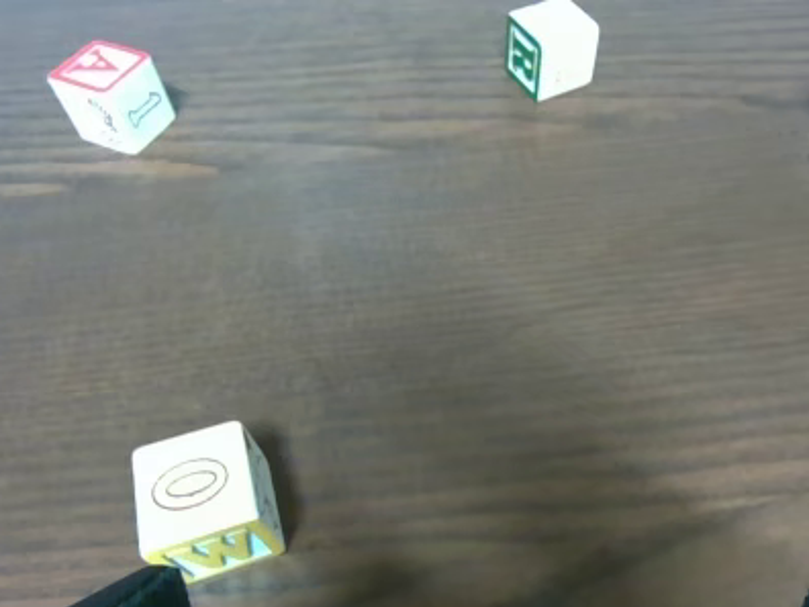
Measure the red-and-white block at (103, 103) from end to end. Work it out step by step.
Real size ≈ 4.1 cm
Edge pixels: (72, 122), (156, 72)
Size in the image = √((156 − 72)² + (122 − 72)²) = 98 px
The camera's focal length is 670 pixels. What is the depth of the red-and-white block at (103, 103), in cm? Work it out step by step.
Distance from the camera = focal length × real size / size in the image = 670 × 4.1 / 98 = 28.0 cm
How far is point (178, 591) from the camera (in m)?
0.093
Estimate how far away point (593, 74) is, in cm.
31.9
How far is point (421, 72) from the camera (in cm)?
31.8
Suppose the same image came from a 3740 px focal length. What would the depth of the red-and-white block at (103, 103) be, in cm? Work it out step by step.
Distance from the camera = focal length × real size / size in the image = 3740 × 4.1 / 98 = 156.5 cm
